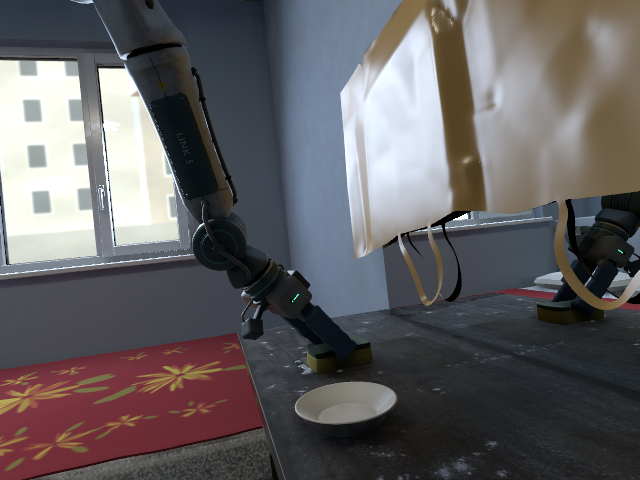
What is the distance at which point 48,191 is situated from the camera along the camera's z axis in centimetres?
381.6

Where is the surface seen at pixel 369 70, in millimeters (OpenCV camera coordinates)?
(117, -400, 939)

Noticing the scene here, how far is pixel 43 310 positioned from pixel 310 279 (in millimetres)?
1521

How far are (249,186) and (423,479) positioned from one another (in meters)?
2.38

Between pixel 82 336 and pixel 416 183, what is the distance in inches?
89.12

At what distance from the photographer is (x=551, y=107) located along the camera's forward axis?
471mm

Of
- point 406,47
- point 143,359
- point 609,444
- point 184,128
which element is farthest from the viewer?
point 143,359

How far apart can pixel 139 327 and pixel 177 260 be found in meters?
0.46

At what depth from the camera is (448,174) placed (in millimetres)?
655

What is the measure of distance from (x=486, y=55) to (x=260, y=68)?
2312mm

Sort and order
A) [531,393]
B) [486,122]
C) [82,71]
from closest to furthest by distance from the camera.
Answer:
[531,393], [486,122], [82,71]

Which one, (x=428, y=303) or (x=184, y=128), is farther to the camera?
(x=428, y=303)

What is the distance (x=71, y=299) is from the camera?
2.28 meters

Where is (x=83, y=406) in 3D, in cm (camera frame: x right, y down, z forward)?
(-83.6, 58.9, 140.6)

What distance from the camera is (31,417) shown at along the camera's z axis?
1.35 meters

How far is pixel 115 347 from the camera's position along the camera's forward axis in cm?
232.5

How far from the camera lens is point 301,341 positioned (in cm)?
81.3

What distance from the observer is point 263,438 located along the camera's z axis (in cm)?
107.3

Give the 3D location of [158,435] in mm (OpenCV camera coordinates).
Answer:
(-448, 543, 1104)

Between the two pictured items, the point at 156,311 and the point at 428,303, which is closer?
the point at 428,303

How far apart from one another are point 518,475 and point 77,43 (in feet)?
9.63

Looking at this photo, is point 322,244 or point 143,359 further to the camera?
point 143,359

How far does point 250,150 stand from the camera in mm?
2577
